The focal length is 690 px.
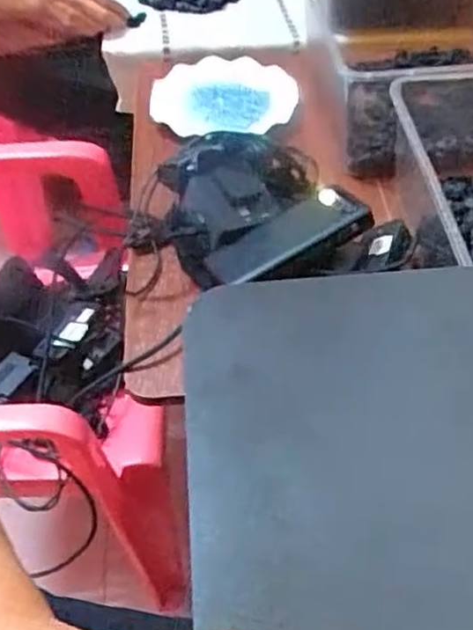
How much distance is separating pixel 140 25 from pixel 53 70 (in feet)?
0.769

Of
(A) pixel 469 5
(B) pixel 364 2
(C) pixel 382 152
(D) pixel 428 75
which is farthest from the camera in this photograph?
(B) pixel 364 2

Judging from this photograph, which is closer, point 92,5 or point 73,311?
point 73,311

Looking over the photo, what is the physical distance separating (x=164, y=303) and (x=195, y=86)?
1.253ft

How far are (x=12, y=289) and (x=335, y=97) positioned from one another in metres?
0.484

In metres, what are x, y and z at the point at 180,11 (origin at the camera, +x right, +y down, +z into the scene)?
(-0.099, -0.533, 1.210)

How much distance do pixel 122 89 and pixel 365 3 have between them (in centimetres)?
43.2

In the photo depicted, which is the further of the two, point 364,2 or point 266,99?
point 364,2

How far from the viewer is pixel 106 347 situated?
900 mm

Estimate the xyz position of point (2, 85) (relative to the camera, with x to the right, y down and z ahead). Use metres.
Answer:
(-0.439, -0.430, 1.304)

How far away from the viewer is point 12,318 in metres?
0.852

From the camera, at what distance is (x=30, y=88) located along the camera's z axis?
130.8 cm

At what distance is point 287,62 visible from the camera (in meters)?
1.025

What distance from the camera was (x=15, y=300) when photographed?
87.8 cm

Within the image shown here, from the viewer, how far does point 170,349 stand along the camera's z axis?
63.1cm

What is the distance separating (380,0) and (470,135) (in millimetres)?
458

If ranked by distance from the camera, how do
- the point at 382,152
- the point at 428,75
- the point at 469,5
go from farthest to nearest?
the point at 469,5 > the point at 382,152 > the point at 428,75

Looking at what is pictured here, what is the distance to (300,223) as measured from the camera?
656 mm

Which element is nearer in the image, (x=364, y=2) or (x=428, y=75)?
(x=428, y=75)

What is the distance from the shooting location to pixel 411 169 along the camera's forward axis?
0.768 m

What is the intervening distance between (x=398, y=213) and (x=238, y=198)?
183 millimetres

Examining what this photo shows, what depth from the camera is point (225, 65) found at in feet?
3.072

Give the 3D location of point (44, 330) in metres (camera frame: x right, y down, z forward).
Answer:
(-0.235, 0.019, 0.853)
